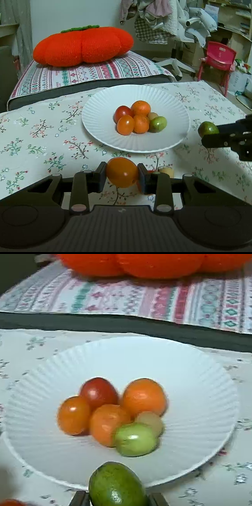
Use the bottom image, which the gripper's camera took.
How far does the camera sit from the smooth green oval fruit at (119,496)? In cm, please. A rough figure will do. Format: JSON
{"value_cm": 13}
How far does the camera sit from the white ribbed round plate at (187,384)? In cm, please. A rough figure will do. Format: JSON
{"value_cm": 32}
How far does the camera sit from the spot at (246,450)? In cm, please. A rough figure will do. Format: JSON
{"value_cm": 28}
How far does the camera sit from the spot at (229,454)? In cm, please. A rough figure will do. Format: JSON
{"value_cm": 28}
How far does the camera sit from the spot at (14,317)? In cm, please. A rough figure will do. Format: JSON
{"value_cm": 49}
How far does the camera sit from the spot at (40,490)? In cm, please. A rough figure will do. Format: JSON
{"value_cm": 26}
At what distance from the camera does the spot at (46,505) appear? In cm, please. A rough figure will do. Format: JSON
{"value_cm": 24}
